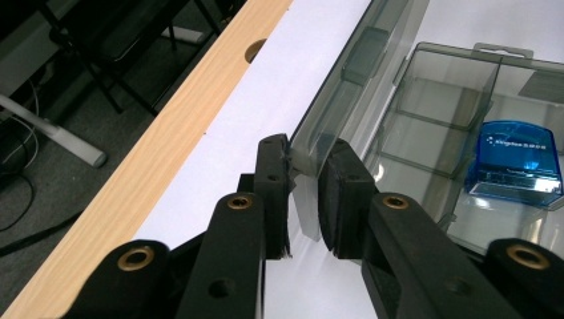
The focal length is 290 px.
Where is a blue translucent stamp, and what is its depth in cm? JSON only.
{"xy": [514, 170], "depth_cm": 20.2}
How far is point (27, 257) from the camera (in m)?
1.09
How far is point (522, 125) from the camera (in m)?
0.22
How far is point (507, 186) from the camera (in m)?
0.20
